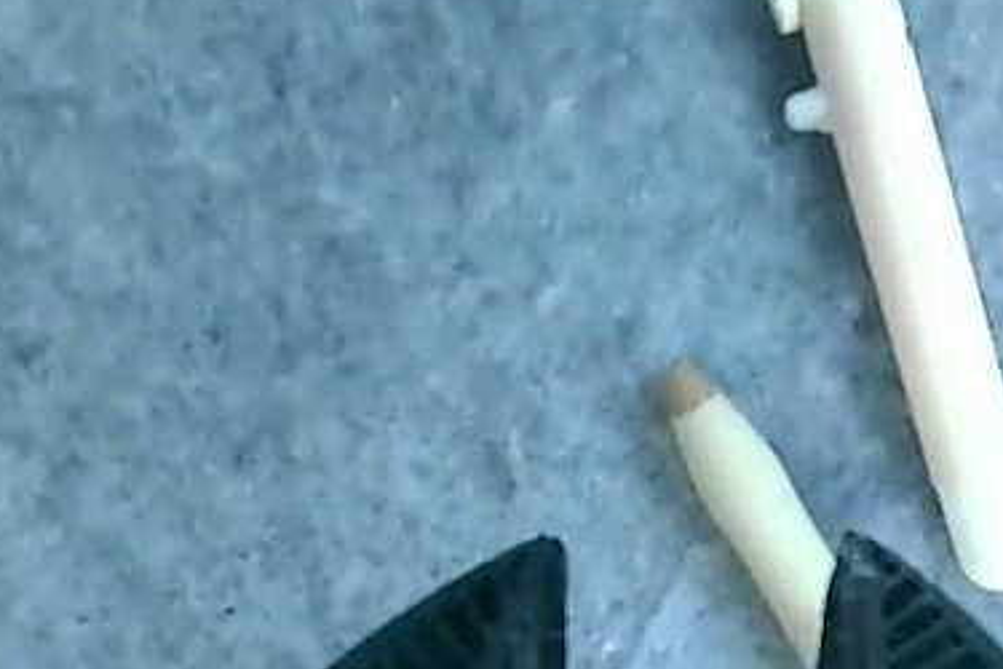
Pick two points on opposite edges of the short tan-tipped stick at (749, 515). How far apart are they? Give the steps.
Actual size ≈ 1.1 cm
Endpoints: (722, 532), (793, 488)
Apparent size = √((793 - 722)² + (532 - 488)²) = 84 px
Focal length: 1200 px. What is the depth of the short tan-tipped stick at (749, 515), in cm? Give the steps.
Depth = focal length · actual size / apparent size = 1200 · 1.1 / 84 = 15.7 cm
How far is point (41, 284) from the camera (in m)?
0.151
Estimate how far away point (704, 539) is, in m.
0.162
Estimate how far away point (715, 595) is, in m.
0.163
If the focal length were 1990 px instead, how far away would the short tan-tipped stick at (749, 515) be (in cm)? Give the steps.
Depth = focal length · actual size / apparent size = 1990 · 1.1 / 84 = 26.1 cm
